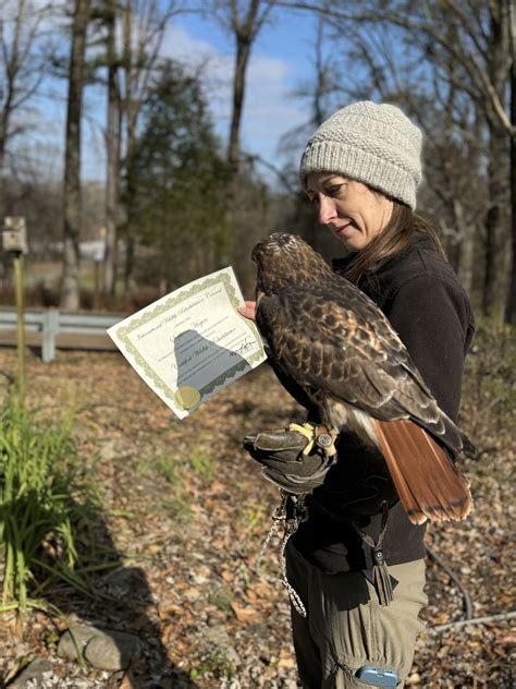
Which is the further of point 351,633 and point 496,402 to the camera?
point 496,402

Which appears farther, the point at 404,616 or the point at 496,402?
the point at 496,402

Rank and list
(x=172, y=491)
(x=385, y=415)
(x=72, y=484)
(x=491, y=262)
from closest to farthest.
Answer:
(x=385, y=415), (x=72, y=484), (x=172, y=491), (x=491, y=262)

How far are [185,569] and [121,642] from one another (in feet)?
3.07

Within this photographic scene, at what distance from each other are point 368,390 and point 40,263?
132 ft

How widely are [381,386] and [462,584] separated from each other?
10.9 ft

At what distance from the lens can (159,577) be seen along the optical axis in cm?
425

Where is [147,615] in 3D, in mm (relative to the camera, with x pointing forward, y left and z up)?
(3895, 677, -1657)

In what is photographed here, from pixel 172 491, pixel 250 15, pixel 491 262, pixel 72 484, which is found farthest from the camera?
pixel 250 15

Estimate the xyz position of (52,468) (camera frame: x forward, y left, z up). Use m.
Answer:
(4.19, 1.35, -0.81)

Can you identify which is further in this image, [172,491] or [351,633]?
[172,491]

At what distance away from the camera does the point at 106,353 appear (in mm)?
10664

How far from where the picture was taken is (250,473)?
20.3 feet

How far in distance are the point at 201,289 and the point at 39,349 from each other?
8568 millimetres

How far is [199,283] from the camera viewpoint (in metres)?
2.17

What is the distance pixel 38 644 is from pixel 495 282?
10.3m

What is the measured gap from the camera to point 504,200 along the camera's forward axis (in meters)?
11.7

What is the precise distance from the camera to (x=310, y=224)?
2130 centimetres

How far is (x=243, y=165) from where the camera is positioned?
18266 millimetres

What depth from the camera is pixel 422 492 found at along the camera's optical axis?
5.18ft

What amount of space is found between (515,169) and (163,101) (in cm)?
1261

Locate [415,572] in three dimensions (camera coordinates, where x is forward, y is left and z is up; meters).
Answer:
(2.05, -0.51, -0.73)

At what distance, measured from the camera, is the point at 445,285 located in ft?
5.68
